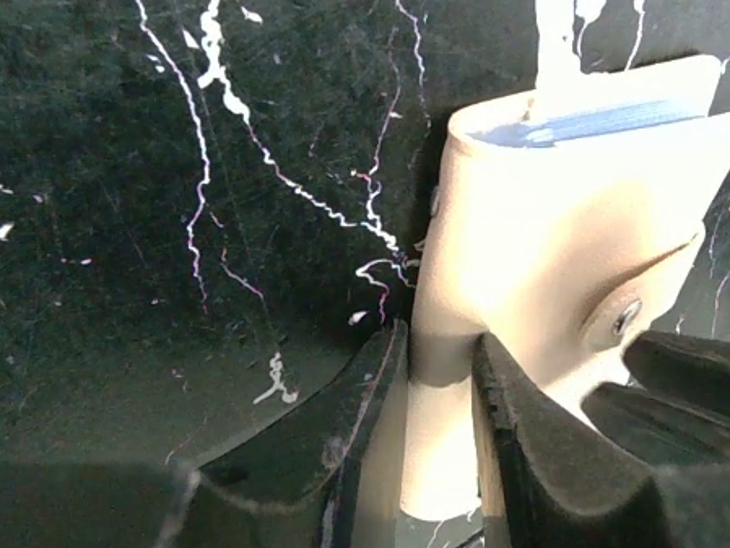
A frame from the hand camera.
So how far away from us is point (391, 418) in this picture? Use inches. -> 4.8 inches
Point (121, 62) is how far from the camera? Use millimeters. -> 87 millimeters
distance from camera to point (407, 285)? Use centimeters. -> 14.2 centimeters
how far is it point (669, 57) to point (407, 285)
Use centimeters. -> 7.6 centimeters
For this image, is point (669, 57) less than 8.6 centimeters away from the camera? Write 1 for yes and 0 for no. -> 0
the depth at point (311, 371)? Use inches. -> 5.6 inches
